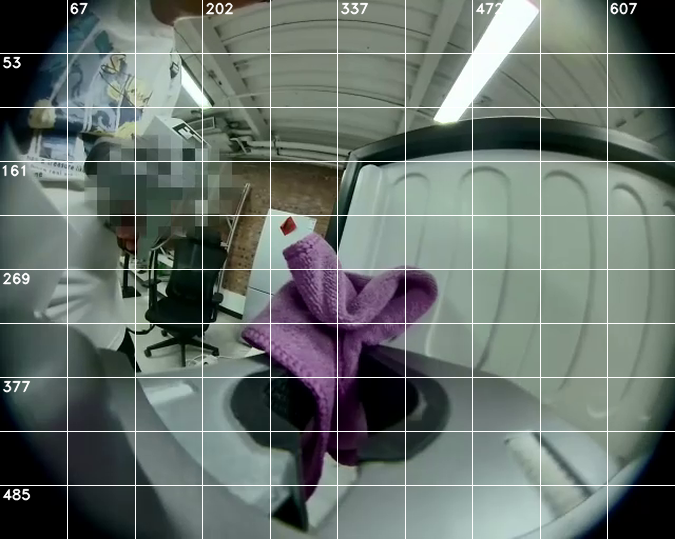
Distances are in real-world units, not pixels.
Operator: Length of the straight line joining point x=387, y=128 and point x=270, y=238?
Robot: 1.64 metres
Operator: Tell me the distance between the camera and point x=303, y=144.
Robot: 1.51 metres
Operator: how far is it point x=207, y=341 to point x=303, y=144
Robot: 2.27 metres
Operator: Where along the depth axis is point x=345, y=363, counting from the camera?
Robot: 0.09 metres
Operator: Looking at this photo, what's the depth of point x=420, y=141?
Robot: 0.11 metres
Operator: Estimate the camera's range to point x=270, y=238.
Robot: 1.31 metres
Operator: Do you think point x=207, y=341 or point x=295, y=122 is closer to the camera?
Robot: point x=207, y=341
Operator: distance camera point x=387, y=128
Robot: 1.33 metres
